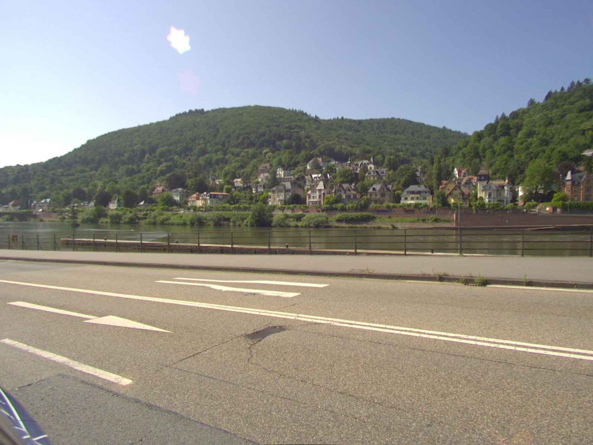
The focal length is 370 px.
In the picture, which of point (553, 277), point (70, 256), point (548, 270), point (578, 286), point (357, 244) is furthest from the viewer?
point (70, 256)

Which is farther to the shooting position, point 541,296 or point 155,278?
point 155,278

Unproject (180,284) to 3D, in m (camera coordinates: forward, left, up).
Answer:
(10.66, 3.32, -1.73)

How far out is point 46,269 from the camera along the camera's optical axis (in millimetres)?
16881

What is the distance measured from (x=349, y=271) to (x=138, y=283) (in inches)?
255

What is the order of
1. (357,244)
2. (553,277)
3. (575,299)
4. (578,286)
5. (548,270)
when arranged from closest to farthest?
(575,299) → (578,286) → (553,277) → (548,270) → (357,244)

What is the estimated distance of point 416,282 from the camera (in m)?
10.1

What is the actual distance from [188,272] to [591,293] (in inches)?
481

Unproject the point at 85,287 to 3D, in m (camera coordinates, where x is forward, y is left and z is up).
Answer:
(10.56, 5.94, -1.77)

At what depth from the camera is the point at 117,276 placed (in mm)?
13159

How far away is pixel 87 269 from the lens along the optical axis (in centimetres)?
1626

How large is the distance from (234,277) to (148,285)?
105 inches

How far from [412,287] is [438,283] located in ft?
3.46

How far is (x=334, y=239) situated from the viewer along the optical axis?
15427mm

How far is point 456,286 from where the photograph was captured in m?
9.40

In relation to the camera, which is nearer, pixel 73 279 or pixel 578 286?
pixel 578 286

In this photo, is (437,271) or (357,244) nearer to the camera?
(437,271)

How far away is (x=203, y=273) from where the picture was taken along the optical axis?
13.6m

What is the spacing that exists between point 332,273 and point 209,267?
5.23m

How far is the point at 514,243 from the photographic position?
12908 millimetres

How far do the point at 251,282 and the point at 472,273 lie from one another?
631 cm

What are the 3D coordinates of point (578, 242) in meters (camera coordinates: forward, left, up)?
(12.18, -9.43, -0.65)

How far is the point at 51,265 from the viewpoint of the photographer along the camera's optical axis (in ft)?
60.5
